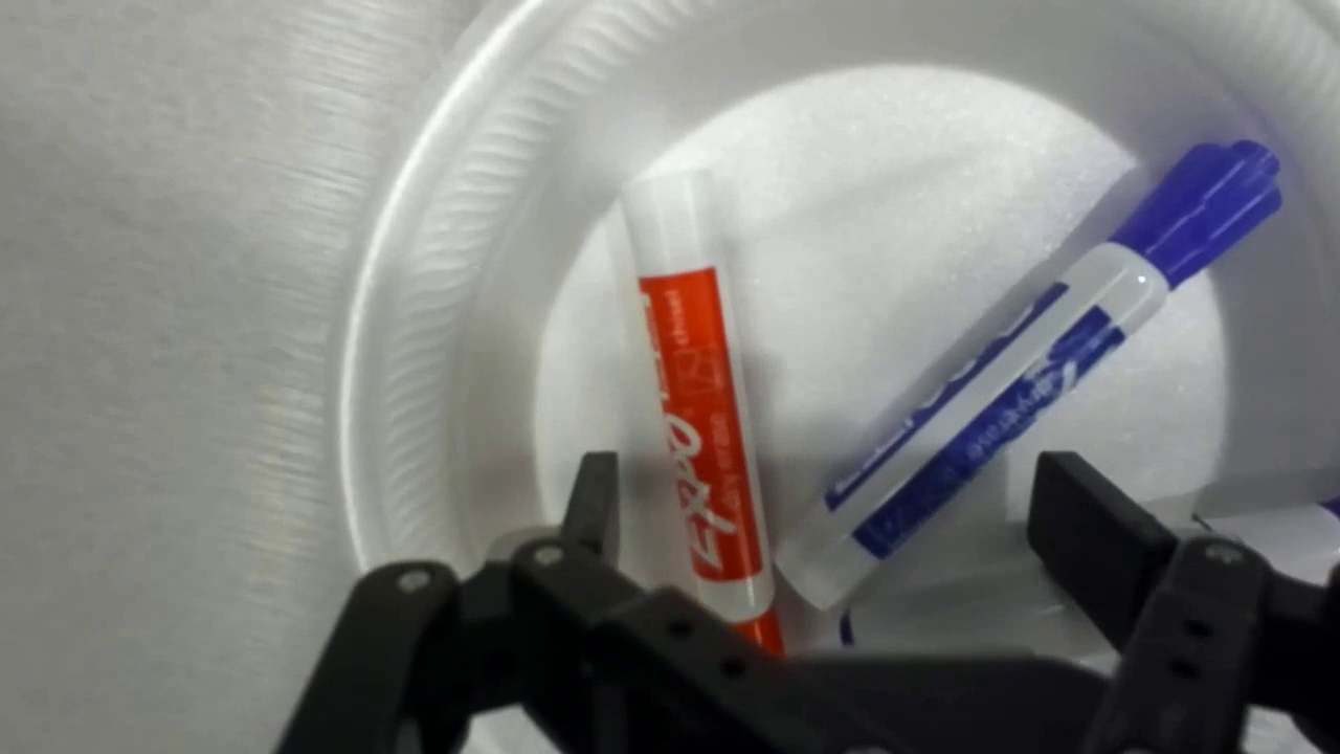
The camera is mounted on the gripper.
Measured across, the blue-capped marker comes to 1.6 centimetres.
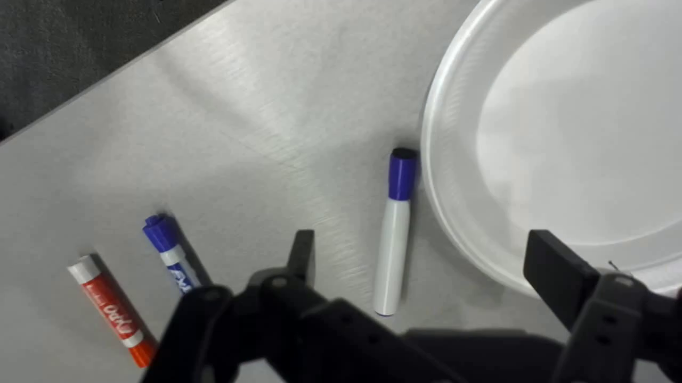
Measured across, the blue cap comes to 1.7 centimetres.
